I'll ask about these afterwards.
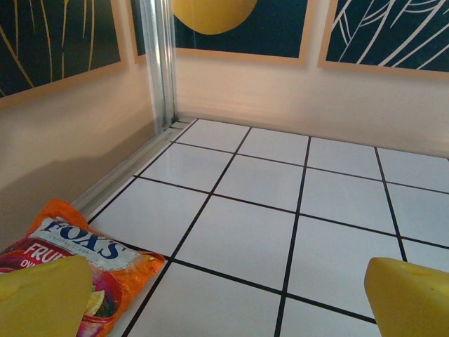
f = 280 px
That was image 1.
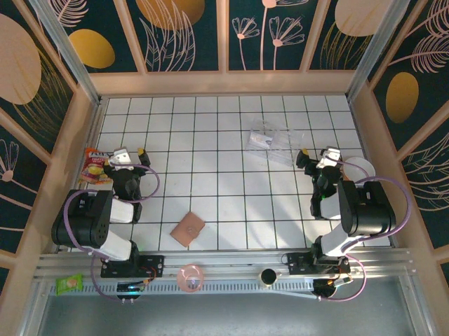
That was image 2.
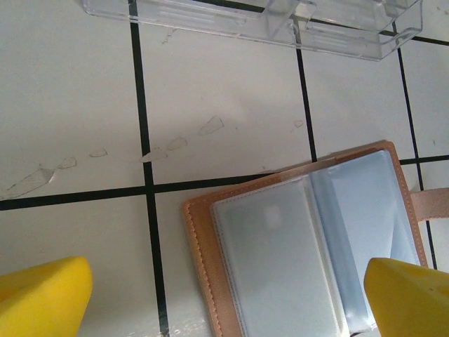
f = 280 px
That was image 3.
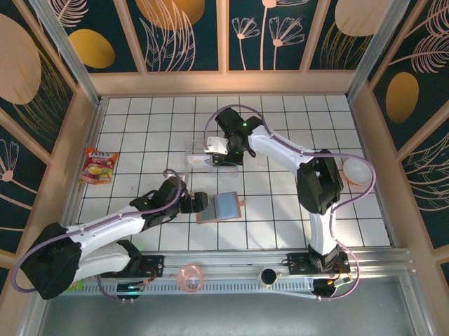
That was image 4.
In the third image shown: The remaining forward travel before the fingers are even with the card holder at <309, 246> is 50 millimetres.
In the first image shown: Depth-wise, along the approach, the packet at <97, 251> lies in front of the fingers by 89 millimetres.
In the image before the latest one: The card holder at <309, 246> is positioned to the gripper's right.
